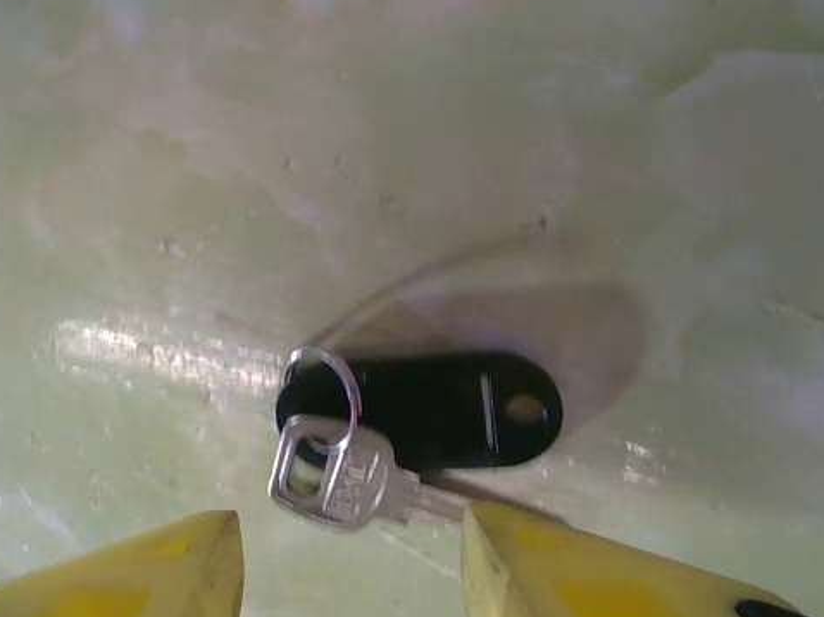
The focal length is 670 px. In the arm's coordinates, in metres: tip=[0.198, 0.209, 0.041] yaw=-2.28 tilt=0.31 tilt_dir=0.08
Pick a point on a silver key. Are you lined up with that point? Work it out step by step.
Silver key: pixel (335, 474)
Where the gripper would land: (382, 455)
Error right in the picture ≈ -0.008 m
Error up in the picture ≈ -0.006 m
Picture right, in the arm's axes = (cos(yaw), sin(yaw)) = (cos(-2.28), sin(-2.28)) = (-0.651, -0.759)
Picture up, in the arm's axes = (-sin(yaw), cos(yaw)) = (0.759, -0.651)
Move = error right * picture right + error up * picture up = -0.008 * (-0.651, -0.759) + (-0.006) * (0.759, -0.651) = (0.001, 0.010) m
Target = tip + move = (0.198, 0.209) + (0.001, 0.010) = (0.199, 0.219) m
Length of the move = sqrt(0.001^2 + 0.010^2) = 0.010 m
Lined up (within 0.02 m)? 0.010 < 0.02, so yes
